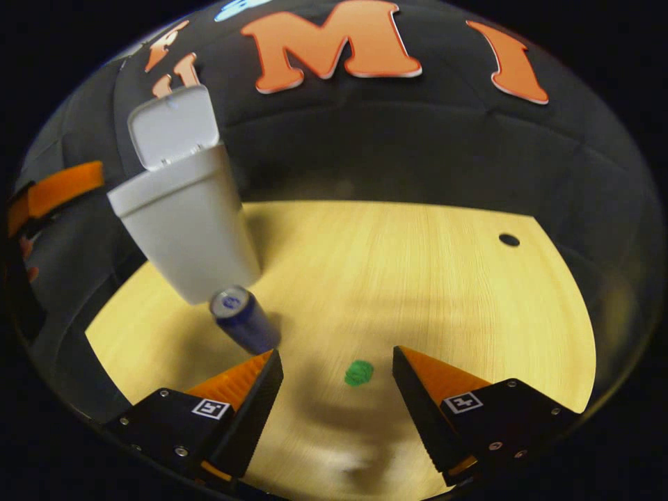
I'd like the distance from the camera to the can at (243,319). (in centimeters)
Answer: 22.4 centimeters from the camera.
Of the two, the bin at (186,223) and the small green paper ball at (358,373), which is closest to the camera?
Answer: Closer: the small green paper ball
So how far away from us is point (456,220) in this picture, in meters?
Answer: Approximately 0.508 meters.
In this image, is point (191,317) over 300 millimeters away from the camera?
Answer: yes
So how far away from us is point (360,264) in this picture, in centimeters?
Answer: About 41.4 centimeters from the camera.
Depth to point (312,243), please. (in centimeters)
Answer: Maybe 48.7 centimeters.
